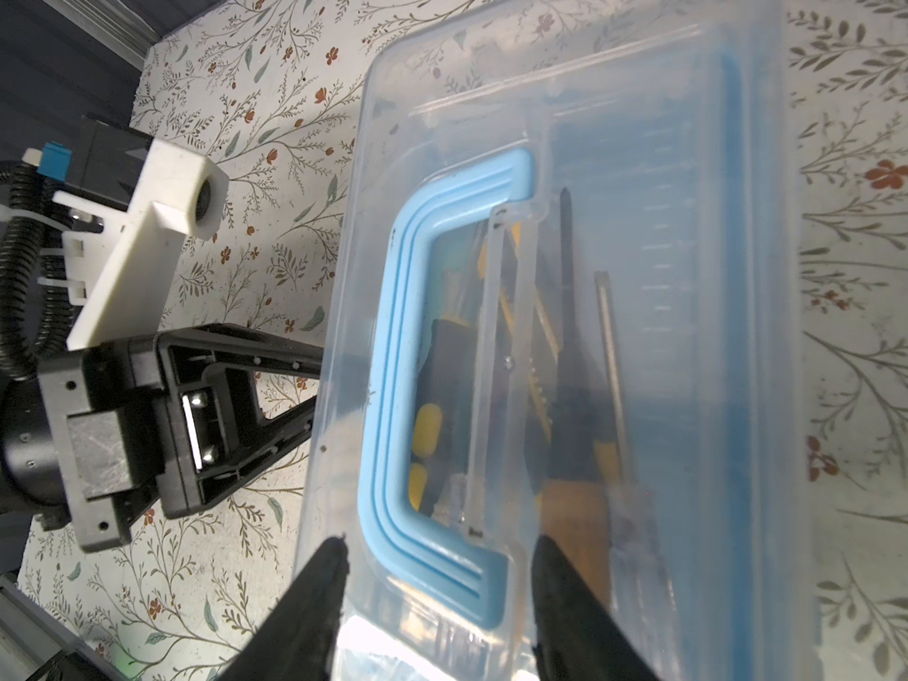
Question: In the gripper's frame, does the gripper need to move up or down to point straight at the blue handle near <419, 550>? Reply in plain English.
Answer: In the end effector's frame, the vertical direction toward the blue handle near <419, 550> is down.

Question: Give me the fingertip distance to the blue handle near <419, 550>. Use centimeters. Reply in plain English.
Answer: The straight-line distance between the gripper tips and the blue handle near <419, 550> is 2.9 cm.

